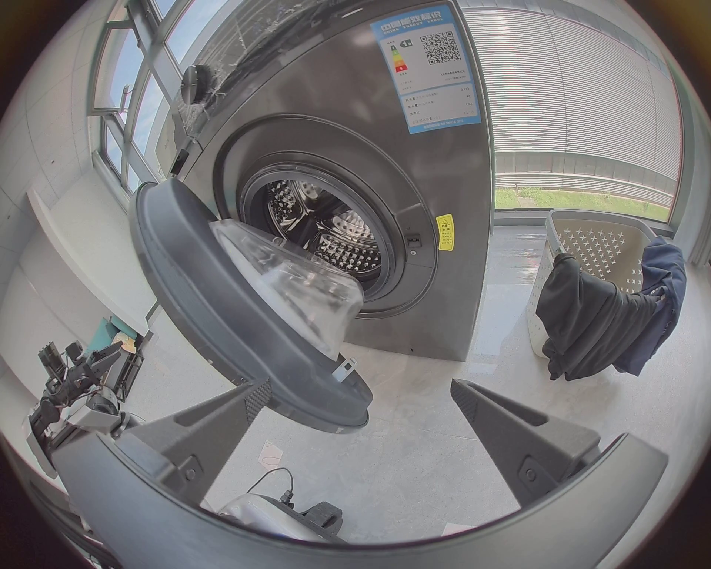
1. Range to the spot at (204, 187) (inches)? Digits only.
11.9
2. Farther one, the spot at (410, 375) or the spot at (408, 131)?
spot at (410, 375)
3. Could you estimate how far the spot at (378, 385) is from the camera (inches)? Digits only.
23.0
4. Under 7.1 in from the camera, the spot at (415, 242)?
No
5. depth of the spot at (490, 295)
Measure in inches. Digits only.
24.8
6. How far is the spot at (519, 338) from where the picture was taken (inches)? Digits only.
19.3
